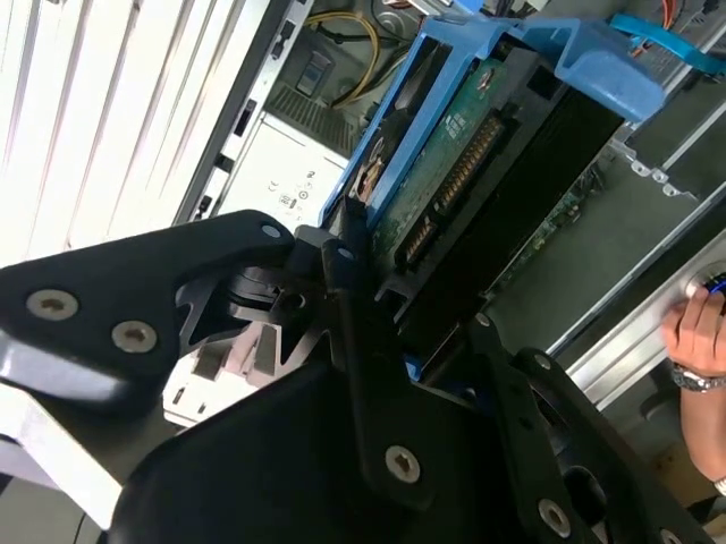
The distance of the spot at pixel (692, 360) from the disk at pixel (454, 170) is about 25.4 inches.
The z-distance from the camera to the disk at pixel (454, 170) is 4.3 inches.
Checking the spot at pixel (692, 360) against the spot at pixel (531, 462), the one with less depth is the spot at pixel (531, 462).
In camera coordinates, the spot at pixel (618, 217) has a depth of 16.8 inches.
Looking through the camera, the spot at pixel (356, 470) is about 2.5 inches away.
Between the spot at pixel (386, 234) and the spot at pixel (459, 415), the object deeper in the scene is the spot at pixel (386, 234).
